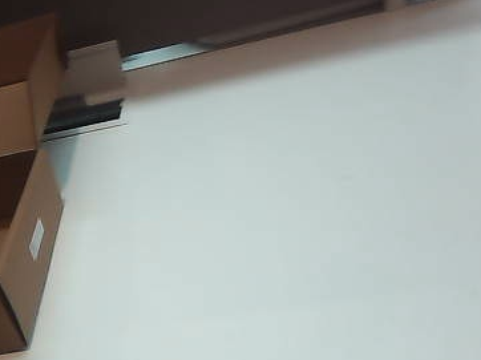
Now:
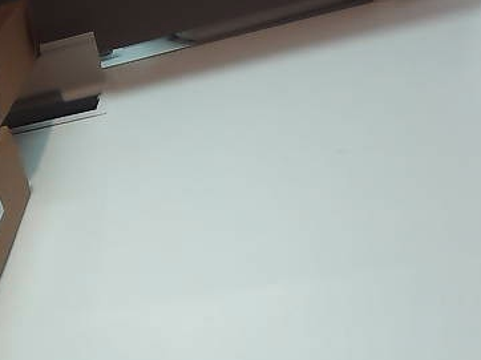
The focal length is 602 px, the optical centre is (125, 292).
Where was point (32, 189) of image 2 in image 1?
[64, 201]
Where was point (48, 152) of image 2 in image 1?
[77, 163]
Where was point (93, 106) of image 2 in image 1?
[116, 115]
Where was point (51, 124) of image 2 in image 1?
[77, 132]
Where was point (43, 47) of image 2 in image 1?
[69, 54]
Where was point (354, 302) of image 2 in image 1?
[356, 330]
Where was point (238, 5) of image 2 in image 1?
[255, 14]
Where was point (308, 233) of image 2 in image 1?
[318, 260]
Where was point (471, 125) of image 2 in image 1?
[468, 155]
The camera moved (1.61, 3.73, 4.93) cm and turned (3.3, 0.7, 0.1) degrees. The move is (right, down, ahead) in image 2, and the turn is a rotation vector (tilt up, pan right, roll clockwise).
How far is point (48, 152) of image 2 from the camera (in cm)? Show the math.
In image 1: (77, 163)
Lens distortion: small
Without the rotation = (77, 163) rotated by (-3.3, -0.7, -0.1) degrees = (70, 199)
Shift in y = 199 - 152 = 47 px
Pixels from centre = 199 - 292 = -93 px
Depth = (focal length × move down - pixels from centre × move ahead) / shift = (602 × 3.73 - (-93) × 4.93) / 47 = (2245.46 - (-458.49)) / 47 = 2703.95 / 47 = 57.5 cm
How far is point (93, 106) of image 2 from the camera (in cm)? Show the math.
In image 1: (116, 115)
Lens distortion: small
Without the rotation = (116, 115) rotated by (-3.3, -0.7, -0.1) degrees = (109, 152)
Shift in y = 152 - 106 = 46 px
Pixels from centre = 152 - 292 = -140 px
Depth = (focal length × move down - pixels from centre × move ahead) / shift = (602 × 3.73 - (-140) × 4.93) / 46 = (2245.46 - (-690.2)) / 46 = 2935.66 / 46 = 63.8 cm
